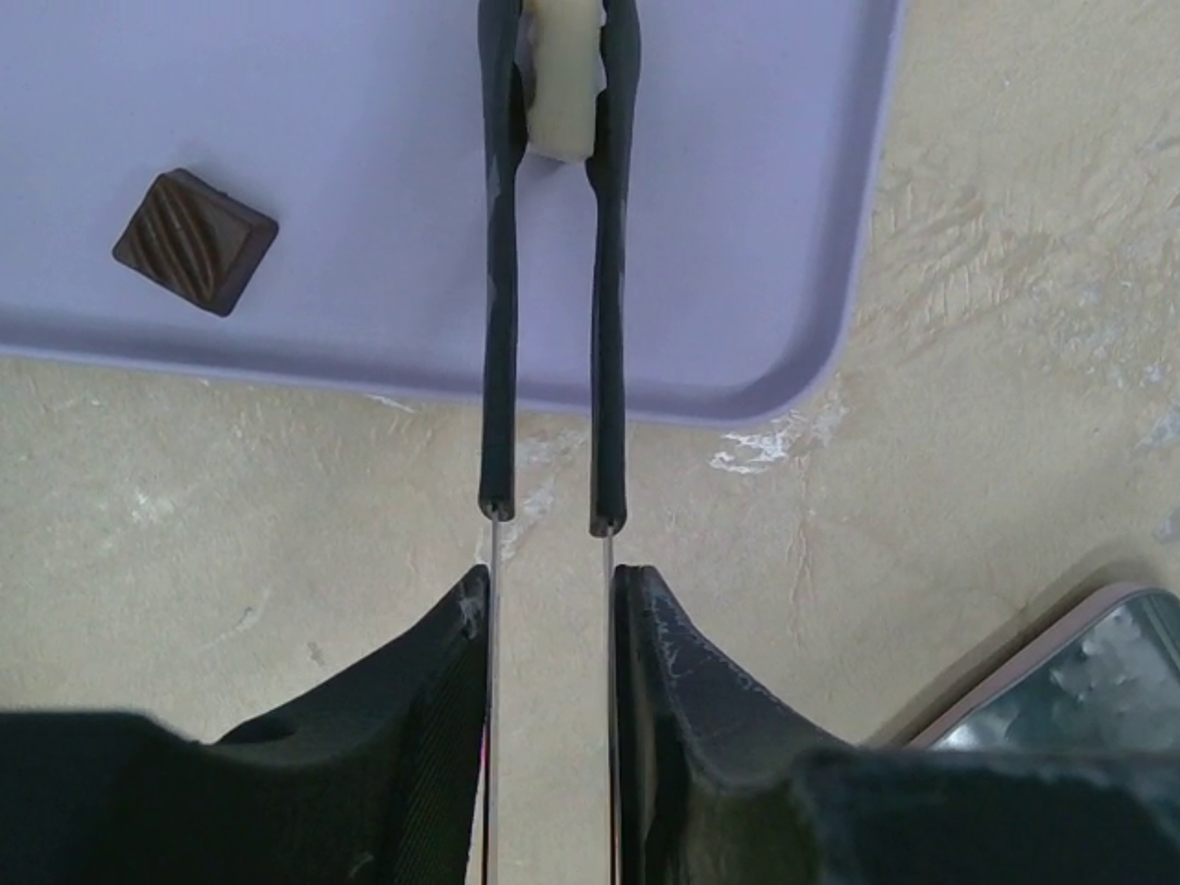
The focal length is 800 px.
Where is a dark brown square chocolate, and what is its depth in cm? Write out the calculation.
Position in the image: (196, 240)
Endpoints: (167, 288), (223, 194)
Apparent span = √((223 − 167)² + (288 − 194)²) = 109 px
Actual span ≈ 2.5 cm
Depth = focal length × actual span ÷ apparent span = 800 × 2.5 ÷ 109 = 18.3 cm
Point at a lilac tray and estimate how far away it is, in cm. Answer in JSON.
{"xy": [45, 100], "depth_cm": 18.0}
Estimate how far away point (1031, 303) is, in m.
0.250
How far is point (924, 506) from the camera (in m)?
0.257
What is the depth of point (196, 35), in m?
0.183
